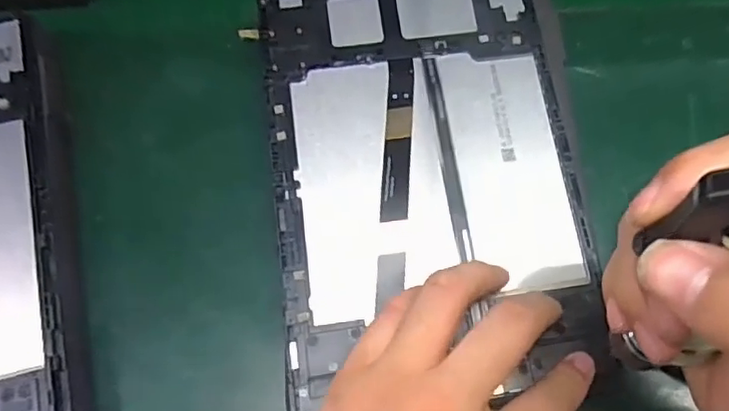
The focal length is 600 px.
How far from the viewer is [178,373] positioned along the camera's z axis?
0.299 m

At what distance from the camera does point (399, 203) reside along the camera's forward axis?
297mm

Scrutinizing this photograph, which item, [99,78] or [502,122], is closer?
[502,122]

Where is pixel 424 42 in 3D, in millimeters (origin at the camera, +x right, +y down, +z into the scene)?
(35, -88, 330)

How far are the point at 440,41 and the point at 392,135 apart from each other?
0.206 ft

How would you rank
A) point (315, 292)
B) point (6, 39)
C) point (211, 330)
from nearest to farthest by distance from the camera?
1. point (315, 292)
2. point (211, 330)
3. point (6, 39)

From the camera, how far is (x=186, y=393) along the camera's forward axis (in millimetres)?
296

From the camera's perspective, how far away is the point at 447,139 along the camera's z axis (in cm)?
30.2

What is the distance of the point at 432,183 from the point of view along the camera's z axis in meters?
0.300

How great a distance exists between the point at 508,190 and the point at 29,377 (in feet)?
0.758

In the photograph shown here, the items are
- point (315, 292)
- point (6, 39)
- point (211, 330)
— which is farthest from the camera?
point (6, 39)

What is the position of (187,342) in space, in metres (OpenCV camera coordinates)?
(-0.086, 0.069, 0.310)

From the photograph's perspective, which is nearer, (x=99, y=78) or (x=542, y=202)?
(x=542, y=202)

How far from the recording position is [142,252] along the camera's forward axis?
331 millimetres

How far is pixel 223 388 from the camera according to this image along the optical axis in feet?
0.991

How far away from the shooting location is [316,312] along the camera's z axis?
0.278 m

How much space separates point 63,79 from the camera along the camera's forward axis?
35.2cm

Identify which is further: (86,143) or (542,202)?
(86,143)

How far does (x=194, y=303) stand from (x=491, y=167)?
16.9 cm

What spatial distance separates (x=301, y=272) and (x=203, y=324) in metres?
0.068

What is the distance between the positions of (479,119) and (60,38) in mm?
234

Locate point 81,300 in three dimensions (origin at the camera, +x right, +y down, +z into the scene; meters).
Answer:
(-0.132, 0.046, 0.305)

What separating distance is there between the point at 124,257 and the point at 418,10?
8.02 inches
